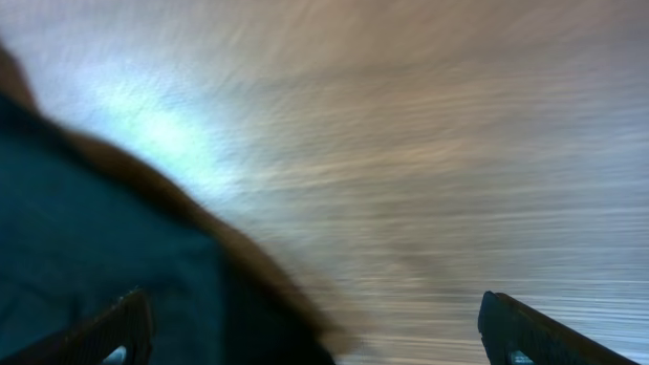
which one is more distant pixel x=459, y=206 or pixel x=111, y=55 pixel x=111, y=55
How far into the scene is pixel x=558, y=262, counting from the camera? I need it in centimetres. approx. 16.9 centimeters
what is distance of pixel x=490, y=66 to the camera
I need it in centimetres. approx. 16.8 centimeters
From the camera, how far is pixel x=108, y=213? I need it in centimetres. approx. 21.6 centimeters
